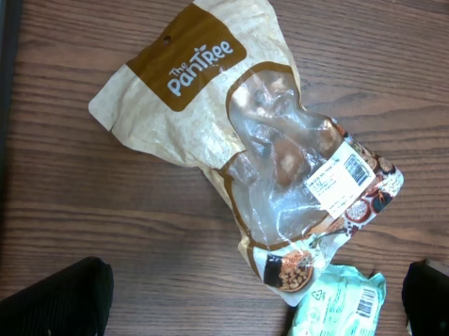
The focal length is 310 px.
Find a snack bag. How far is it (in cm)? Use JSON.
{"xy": [196, 104], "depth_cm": 19.9}
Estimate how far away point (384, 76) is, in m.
0.273
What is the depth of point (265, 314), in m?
0.270
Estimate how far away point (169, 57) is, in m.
0.208
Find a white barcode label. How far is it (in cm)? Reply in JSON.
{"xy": [339, 182], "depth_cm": 23.3}
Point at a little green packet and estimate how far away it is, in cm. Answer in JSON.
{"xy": [343, 301], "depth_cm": 25.8}
